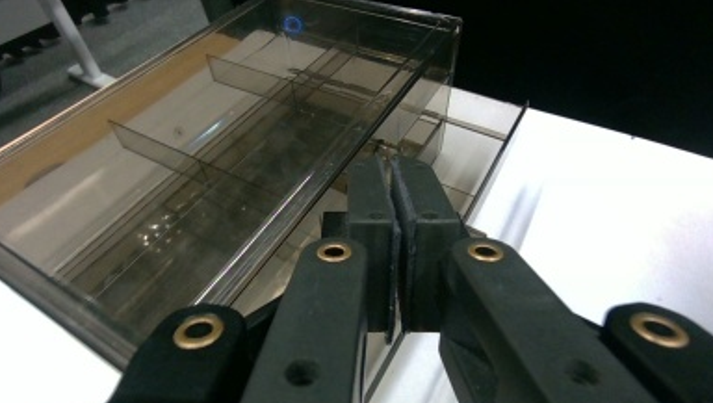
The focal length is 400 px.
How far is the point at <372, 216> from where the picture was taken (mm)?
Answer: 87mm
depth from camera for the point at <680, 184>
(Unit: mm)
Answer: 282mm
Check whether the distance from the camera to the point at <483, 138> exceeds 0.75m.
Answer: no
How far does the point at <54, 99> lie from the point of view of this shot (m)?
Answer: 1.524m
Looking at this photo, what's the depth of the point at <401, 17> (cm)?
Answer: 23.5cm
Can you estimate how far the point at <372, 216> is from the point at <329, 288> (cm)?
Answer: 2.5cm
